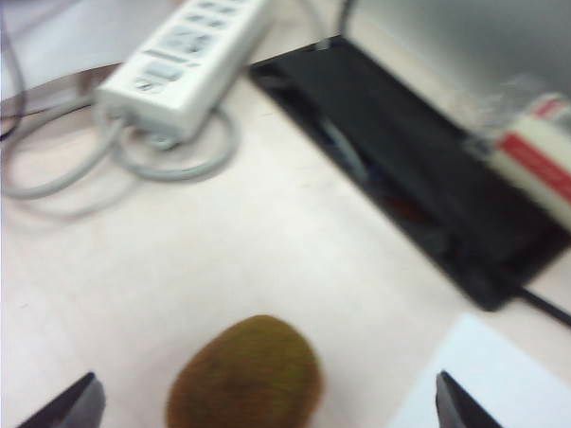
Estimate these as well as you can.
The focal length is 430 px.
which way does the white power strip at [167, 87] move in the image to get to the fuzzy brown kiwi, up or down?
Down.
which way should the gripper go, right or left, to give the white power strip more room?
Right.
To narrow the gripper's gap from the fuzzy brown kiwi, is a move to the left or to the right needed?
Left.
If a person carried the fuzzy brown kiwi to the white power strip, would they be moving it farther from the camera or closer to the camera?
Farther.
